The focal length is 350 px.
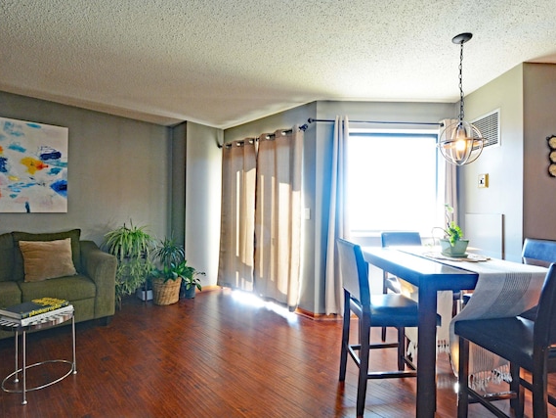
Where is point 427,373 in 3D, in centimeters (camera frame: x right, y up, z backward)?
(77, -85, -177)

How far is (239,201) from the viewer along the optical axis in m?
4.58

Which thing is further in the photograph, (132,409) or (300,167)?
(300,167)

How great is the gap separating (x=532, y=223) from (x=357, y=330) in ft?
5.80

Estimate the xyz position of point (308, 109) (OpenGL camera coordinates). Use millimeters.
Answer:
(343, 1119, -3873)

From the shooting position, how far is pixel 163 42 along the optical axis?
8.30 feet

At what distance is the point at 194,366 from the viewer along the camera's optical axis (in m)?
2.54

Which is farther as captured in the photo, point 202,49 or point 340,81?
point 340,81

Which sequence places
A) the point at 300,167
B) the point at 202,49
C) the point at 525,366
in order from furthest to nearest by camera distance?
the point at 300,167, the point at 202,49, the point at 525,366

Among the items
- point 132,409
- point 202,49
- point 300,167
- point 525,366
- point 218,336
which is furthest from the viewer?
point 300,167

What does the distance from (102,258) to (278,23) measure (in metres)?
2.68

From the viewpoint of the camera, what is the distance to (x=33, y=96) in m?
3.72

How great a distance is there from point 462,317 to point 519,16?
1.88 meters

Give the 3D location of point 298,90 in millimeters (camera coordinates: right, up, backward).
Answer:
(210, 1194, -3488)

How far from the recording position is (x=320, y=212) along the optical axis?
374cm

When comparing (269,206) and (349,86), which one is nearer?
(349,86)

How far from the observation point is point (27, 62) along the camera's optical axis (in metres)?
2.89

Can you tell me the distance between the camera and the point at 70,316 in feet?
7.92

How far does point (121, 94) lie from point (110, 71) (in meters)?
0.58

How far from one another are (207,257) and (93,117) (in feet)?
7.40

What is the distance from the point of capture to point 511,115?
2926mm

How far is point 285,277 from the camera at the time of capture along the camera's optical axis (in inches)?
155

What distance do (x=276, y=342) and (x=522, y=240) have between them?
87.7 inches
